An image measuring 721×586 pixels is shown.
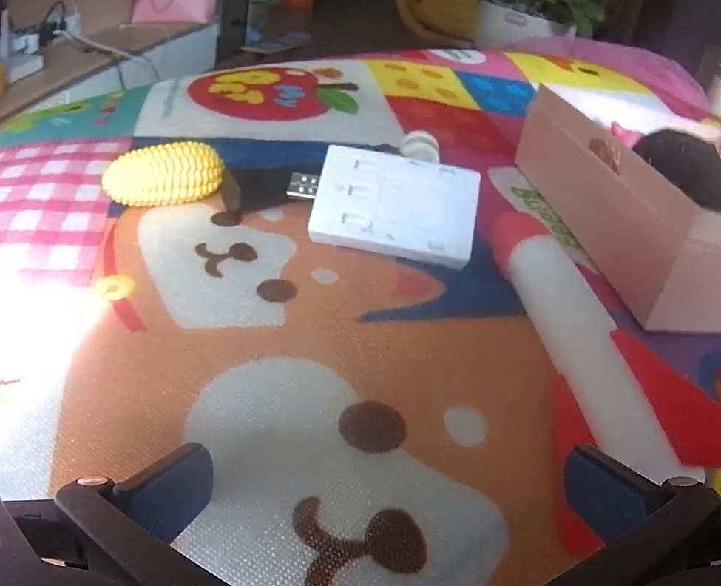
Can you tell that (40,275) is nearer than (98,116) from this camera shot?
Yes

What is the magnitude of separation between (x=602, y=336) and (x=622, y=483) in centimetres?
10.9

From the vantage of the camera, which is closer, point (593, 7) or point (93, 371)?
point (93, 371)

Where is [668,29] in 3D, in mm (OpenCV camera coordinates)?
(1311, -1156, 1931)

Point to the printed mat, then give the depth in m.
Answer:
(310, 344), 0.214 m

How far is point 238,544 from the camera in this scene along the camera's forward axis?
14.2 centimetres

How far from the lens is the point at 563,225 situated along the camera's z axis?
0.334 m

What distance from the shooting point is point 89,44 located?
1.575 m

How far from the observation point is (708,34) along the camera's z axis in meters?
1.856

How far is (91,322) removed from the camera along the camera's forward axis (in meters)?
0.205

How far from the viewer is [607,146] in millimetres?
283

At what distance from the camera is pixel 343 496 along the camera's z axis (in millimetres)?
160

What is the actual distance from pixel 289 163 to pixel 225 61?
2379 mm

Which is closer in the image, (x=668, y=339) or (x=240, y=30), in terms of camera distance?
(x=668, y=339)

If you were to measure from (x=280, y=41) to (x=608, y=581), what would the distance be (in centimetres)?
311.8

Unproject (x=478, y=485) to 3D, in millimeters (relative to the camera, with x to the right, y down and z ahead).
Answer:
(38, 62, 170)

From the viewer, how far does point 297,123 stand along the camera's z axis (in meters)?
0.396

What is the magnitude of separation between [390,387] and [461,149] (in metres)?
0.262
